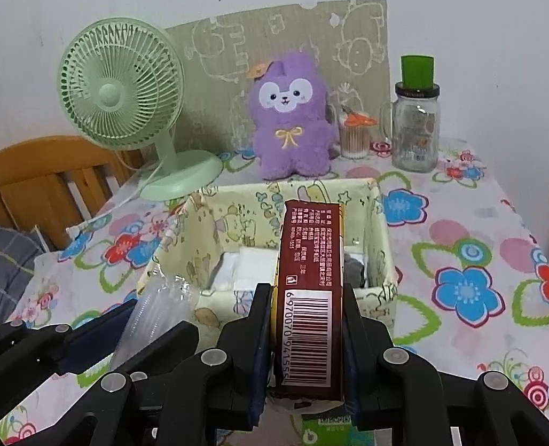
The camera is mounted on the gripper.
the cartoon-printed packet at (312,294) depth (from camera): 4 inches.
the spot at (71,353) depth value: 4 inches.
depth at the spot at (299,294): 4 inches.
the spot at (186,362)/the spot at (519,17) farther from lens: The spot at (519,17).
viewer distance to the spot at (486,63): 19 inches.
